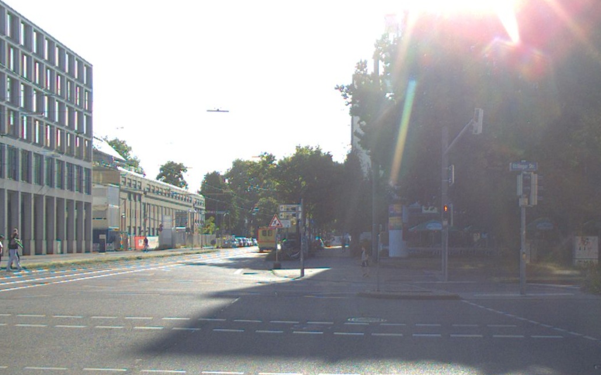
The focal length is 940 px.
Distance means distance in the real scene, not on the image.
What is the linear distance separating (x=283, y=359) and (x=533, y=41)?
3394 centimetres

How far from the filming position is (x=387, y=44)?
51304 millimetres

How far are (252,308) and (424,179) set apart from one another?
25.5m

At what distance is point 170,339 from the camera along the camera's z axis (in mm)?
14742

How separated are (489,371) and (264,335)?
503cm

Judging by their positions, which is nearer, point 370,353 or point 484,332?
point 370,353

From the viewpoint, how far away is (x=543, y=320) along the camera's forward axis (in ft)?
60.3

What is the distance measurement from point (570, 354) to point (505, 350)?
0.98 m

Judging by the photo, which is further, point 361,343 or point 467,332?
point 467,332

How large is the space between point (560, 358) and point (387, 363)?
2.65 m

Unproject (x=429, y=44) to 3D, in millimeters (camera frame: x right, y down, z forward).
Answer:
(6771, -7148, 49377)

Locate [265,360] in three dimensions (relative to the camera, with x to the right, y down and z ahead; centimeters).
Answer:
(-48, 220, 1258)

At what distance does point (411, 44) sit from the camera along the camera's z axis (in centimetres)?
5133

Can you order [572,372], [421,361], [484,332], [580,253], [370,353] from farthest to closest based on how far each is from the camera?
[580,253], [484,332], [370,353], [421,361], [572,372]

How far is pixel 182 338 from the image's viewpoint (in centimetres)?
1498

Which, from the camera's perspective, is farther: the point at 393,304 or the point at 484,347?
the point at 393,304

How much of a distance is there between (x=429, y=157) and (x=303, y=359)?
36.5m

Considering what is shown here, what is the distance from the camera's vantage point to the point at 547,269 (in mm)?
45072

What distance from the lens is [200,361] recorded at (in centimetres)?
1233

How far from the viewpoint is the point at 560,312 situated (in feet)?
65.7

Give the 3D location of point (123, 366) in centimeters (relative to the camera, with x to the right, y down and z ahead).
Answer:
(-216, 210, 1167)

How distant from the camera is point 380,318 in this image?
18971 mm

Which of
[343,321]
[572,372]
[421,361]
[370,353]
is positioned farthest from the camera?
[343,321]
